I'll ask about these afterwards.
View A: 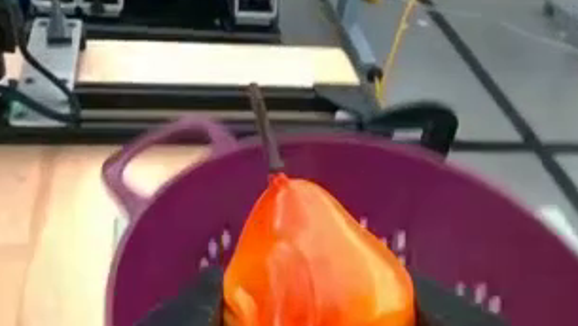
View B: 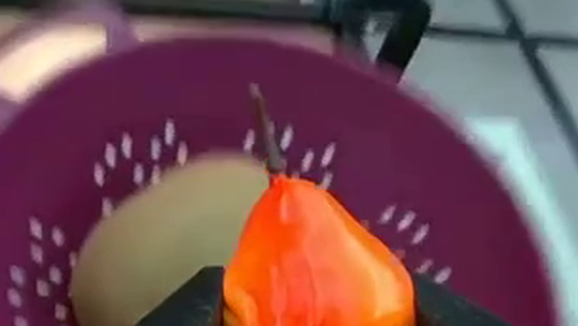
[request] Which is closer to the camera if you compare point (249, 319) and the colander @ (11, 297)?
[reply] point (249, 319)
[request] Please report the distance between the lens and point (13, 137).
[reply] approximately 0.5 feet
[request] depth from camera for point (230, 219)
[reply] approximately 0.6 feet
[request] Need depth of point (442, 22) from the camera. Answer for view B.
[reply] approximately 7.1 feet
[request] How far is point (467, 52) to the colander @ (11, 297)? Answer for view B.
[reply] approximately 6.8 feet
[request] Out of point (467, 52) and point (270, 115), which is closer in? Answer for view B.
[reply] point (270, 115)
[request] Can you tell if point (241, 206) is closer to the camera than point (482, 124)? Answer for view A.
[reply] yes
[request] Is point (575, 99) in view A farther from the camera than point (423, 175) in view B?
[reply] yes
